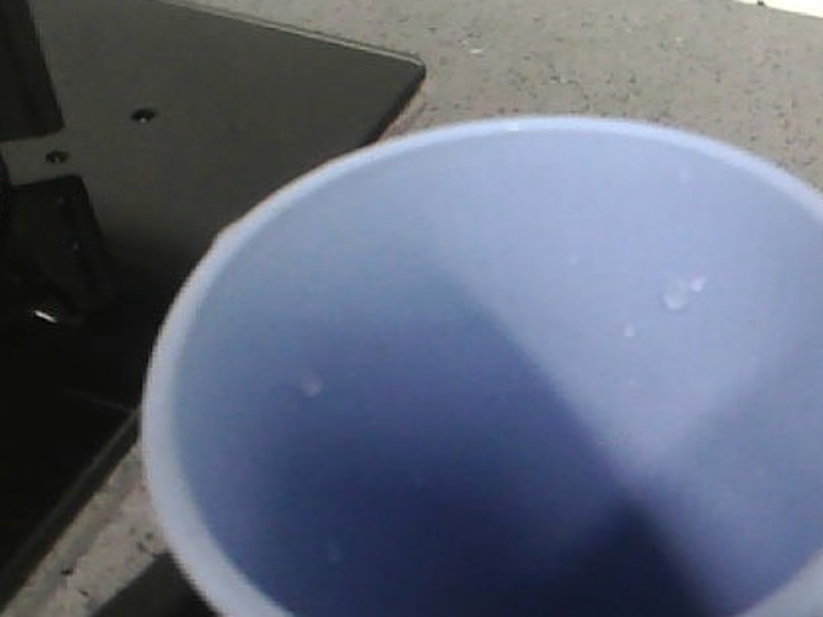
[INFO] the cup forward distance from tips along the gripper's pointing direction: 0.040 meters
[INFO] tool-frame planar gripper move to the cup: Left by 0.002 meters, up by 0.003 meters
